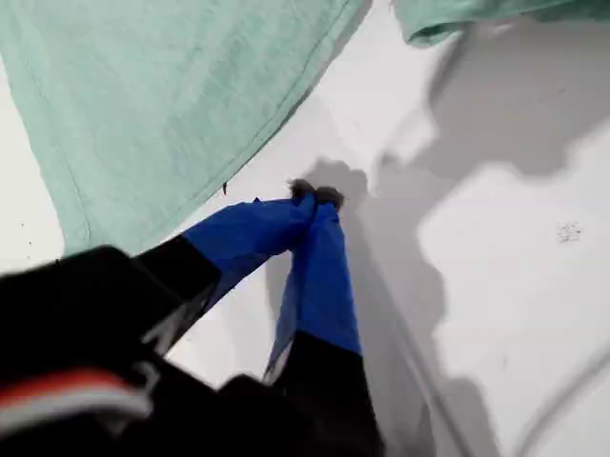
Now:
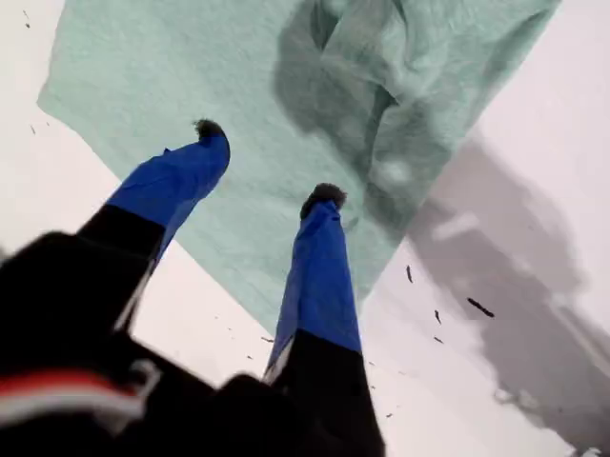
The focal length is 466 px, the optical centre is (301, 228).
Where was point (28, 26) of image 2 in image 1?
out of view
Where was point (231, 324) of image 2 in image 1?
[37, 220]
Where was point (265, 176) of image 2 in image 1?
[123, 37]
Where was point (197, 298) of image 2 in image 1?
[17, 181]
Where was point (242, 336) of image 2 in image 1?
[44, 240]
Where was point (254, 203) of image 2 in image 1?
[104, 69]
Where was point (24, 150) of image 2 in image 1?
out of view
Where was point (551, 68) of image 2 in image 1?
out of view
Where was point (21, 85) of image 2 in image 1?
out of view
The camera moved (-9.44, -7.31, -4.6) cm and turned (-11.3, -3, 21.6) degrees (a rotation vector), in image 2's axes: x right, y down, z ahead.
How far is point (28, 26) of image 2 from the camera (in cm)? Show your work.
In image 1: out of view, so can't triangulate
Depth by eye ≈ 30.5 cm
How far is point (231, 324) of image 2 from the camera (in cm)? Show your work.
In image 1: (37, 220)
Lens distortion: small
Without the rotation = (37, 220) rotated by (11.3, 3, -21.6) degrees = (66, 222)
Disparity in x = 66 - 231 = -165 px
Pixels from centre = 66 - 301 = -235 px
Depth = (focal length × move right - pixels from centre × move ahead) / disparity = (466 × (-9.44) - (-235) × (-4.6)) / (-165) = (-4399.04 - 1081) / (-165) = -5480.04 / (-165) = 33.2 cm
